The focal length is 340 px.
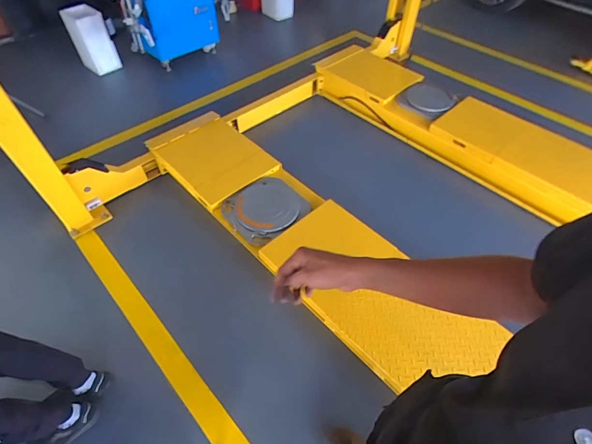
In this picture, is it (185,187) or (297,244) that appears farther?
(185,187)

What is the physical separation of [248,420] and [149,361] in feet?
1.697

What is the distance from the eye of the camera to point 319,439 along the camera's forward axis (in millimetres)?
1262

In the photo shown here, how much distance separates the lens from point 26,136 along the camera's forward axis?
57.53 inches

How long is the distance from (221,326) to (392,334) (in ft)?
2.379

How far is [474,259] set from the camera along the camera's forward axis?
1.664 feet

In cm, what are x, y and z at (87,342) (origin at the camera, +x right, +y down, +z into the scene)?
(-88.4, 51.2, 145.6)

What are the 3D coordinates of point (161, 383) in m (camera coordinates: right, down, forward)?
(-0.571, 0.686, 1.454)

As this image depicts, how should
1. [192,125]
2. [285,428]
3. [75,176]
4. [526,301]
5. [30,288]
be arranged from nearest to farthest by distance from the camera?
[526,301], [285,428], [30,288], [75,176], [192,125]

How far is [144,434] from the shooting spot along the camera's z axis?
131.9 cm

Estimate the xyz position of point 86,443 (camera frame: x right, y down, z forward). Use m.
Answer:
(-0.757, 0.801, 1.239)

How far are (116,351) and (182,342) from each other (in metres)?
0.280

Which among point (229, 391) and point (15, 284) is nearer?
point (229, 391)

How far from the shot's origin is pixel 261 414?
4.362 feet

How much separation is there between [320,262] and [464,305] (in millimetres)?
221

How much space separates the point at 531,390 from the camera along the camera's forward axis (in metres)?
0.249

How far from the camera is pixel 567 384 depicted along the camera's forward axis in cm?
21.2

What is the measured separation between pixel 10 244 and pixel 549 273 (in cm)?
219.1

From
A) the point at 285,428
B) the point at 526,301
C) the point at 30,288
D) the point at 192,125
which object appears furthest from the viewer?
the point at 192,125

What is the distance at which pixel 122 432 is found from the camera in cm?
130.3

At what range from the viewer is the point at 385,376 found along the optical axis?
1.298 meters

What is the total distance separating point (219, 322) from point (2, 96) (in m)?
1.231

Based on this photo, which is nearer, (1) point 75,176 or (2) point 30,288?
(2) point 30,288
